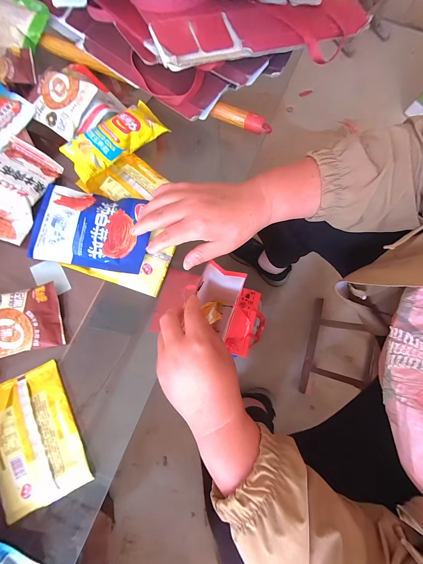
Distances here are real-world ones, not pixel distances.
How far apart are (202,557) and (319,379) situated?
62.3 cm

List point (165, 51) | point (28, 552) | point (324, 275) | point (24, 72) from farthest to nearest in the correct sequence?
point (324, 275), point (24, 72), point (165, 51), point (28, 552)

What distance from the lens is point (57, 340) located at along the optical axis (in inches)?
11.98

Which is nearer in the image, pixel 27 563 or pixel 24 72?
pixel 27 563

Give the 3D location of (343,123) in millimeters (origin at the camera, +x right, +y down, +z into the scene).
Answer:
(579, -699, 993)

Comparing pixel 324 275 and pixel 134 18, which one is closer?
pixel 134 18

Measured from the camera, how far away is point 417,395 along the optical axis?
0.219 m

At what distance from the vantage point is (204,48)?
13.58 inches

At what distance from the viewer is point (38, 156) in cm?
35.1

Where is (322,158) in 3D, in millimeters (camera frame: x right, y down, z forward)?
(132, -146, 267)

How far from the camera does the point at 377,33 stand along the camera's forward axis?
41.77 inches

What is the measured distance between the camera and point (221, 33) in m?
0.350

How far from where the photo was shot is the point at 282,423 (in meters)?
0.708

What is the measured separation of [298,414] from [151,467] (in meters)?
0.491

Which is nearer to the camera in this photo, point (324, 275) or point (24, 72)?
point (24, 72)

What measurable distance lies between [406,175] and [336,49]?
284 mm

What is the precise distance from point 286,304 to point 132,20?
793 millimetres

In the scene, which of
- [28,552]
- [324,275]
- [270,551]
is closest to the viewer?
[270,551]

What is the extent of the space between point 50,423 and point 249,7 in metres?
0.669

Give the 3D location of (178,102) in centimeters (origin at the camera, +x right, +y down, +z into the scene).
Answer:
(-5.2, -28.6, 35.9)

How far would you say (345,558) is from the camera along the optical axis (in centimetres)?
18.9

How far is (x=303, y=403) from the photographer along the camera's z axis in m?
0.743

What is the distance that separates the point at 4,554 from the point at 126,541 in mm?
604
